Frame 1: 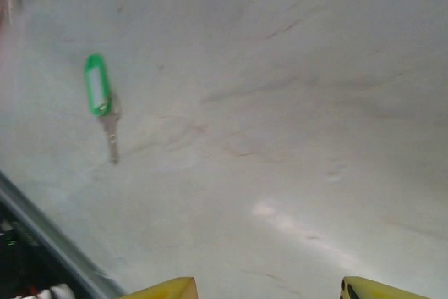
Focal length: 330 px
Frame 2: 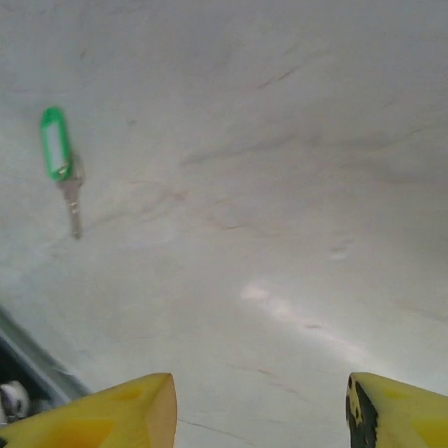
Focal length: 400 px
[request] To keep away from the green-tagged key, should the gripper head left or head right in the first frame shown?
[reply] right
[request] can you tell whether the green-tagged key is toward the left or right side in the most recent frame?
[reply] left
